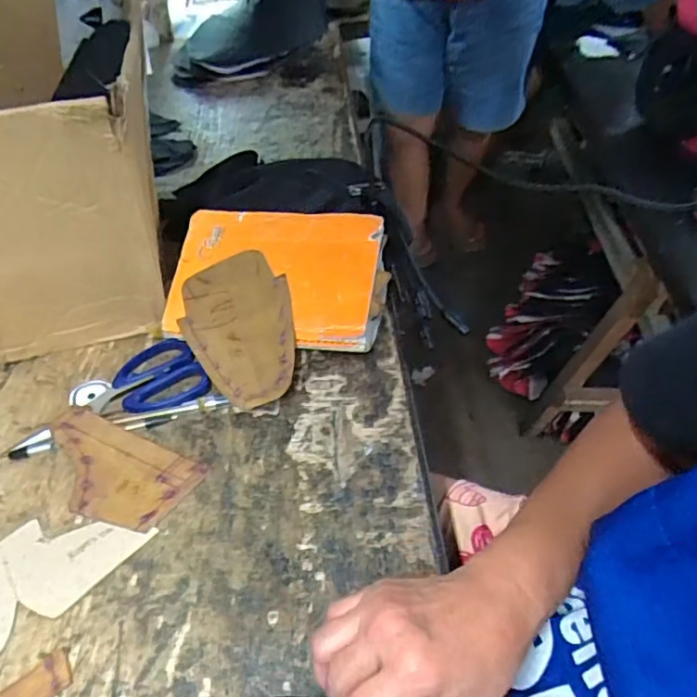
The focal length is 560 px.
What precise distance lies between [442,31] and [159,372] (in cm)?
117.1

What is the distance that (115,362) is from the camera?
0.520 metres

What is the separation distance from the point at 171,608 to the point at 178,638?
2.1 cm

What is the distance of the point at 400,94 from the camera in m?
1.432

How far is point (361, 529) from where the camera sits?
0.395m

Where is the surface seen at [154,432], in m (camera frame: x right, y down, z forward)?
(-0.168, 0.072, 0.461)

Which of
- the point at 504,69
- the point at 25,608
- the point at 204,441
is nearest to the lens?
the point at 25,608

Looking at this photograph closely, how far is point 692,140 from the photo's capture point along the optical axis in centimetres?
108.9

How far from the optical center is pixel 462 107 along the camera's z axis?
4.739 ft

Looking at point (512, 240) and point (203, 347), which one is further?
point (512, 240)

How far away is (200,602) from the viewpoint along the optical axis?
35.4cm

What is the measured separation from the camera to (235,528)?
39.5 cm

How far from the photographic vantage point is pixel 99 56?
1.870 ft

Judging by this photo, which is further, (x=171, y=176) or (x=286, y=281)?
(x=171, y=176)

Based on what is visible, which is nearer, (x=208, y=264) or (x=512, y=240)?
(x=208, y=264)

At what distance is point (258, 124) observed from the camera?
89.2cm

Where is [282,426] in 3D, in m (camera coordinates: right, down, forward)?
(-0.057, 0.067, 0.465)

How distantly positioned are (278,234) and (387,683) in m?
0.416

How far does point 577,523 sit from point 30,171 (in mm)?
436

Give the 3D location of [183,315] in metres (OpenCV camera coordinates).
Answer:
(-0.161, -0.031, 0.530)

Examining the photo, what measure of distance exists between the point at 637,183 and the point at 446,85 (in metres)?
0.506

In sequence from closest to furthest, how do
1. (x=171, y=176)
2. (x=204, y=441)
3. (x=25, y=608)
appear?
(x=25, y=608) < (x=204, y=441) < (x=171, y=176)

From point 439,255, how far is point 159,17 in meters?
1.052
